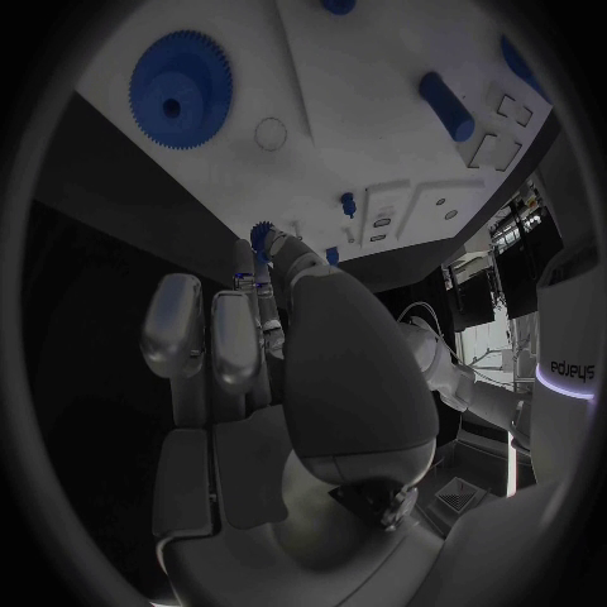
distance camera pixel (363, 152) 11.7 cm.
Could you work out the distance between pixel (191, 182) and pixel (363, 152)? 14.8 cm.
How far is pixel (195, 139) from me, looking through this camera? 7.1 cm.
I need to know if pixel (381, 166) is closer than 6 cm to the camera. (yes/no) No.
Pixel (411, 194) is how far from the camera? 16.3 cm.
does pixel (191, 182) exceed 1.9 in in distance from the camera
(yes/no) Yes.
